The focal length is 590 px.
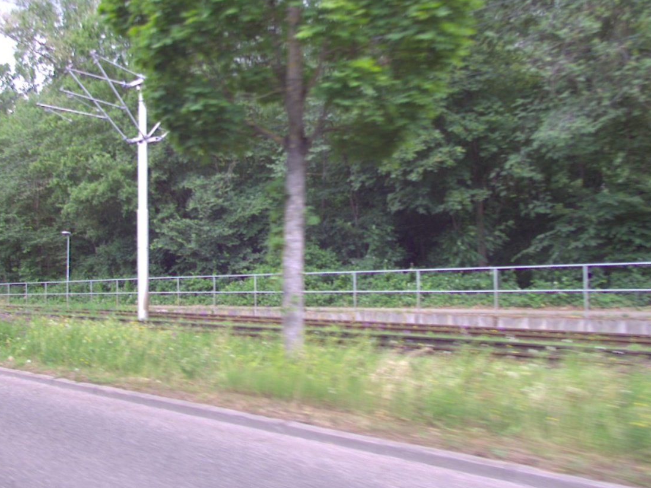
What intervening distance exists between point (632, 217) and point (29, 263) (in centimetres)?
3821

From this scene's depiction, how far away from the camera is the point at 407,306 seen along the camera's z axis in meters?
20.0

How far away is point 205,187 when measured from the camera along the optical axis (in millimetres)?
25429

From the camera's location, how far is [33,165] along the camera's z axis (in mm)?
34130

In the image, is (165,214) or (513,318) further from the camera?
(165,214)

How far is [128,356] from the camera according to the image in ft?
26.4

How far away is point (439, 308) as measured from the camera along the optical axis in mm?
19961

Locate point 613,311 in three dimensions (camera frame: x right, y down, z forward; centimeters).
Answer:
(766, 178, 1717)

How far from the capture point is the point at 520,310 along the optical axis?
60.8 ft

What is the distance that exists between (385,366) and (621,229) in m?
12.9

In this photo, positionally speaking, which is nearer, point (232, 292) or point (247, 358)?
point (247, 358)

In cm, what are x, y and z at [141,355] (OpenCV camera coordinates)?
(-262, 155, 813)

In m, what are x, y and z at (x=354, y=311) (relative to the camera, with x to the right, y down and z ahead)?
(0.98, 2.34, 21.35)

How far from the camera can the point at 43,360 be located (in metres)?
8.73

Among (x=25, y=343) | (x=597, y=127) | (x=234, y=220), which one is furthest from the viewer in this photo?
(x=234, y=220)

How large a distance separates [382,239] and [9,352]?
15.3m

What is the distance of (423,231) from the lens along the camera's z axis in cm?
3022

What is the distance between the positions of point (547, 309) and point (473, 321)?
3.42m

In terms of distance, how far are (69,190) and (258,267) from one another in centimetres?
1062

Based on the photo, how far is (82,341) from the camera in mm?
9110

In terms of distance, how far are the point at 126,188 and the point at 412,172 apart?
1365 centimetres

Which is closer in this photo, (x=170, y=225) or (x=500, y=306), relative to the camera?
(x=500, y=306)

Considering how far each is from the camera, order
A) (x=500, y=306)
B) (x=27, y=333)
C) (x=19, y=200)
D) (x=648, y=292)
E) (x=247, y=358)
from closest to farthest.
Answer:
(x=247, y=358) → (x=27, y=333) → (x=648, y=292) → (x=500, y=306) → (x=19, y=200)
